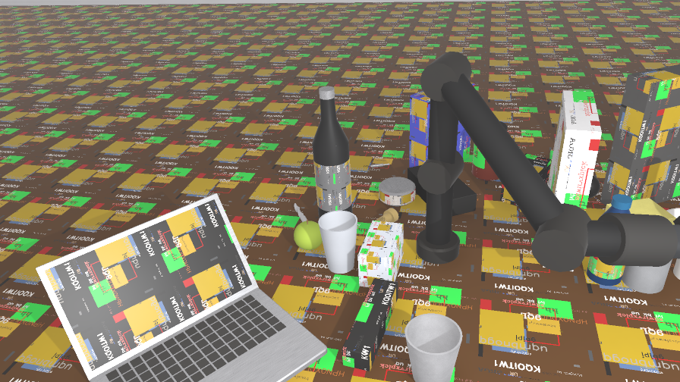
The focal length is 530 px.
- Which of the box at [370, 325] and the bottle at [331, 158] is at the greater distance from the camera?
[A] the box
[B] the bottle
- [B]
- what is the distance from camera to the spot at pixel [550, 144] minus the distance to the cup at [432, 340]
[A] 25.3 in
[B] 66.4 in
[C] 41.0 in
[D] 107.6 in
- [A]
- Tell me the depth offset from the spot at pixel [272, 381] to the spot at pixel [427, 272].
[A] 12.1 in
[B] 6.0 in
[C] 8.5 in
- [C]
